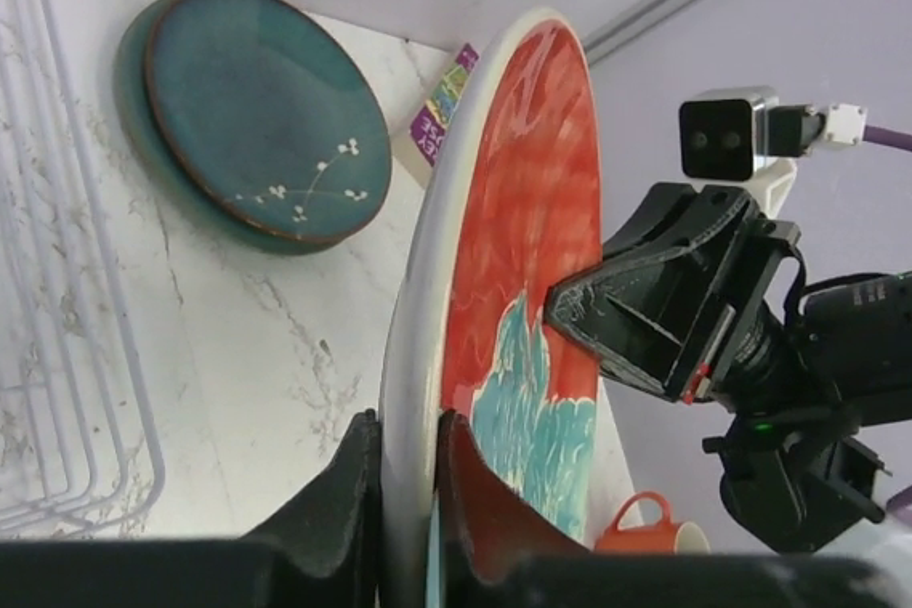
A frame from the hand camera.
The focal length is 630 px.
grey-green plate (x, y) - (140, 90)
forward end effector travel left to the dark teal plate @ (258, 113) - 38 cm.
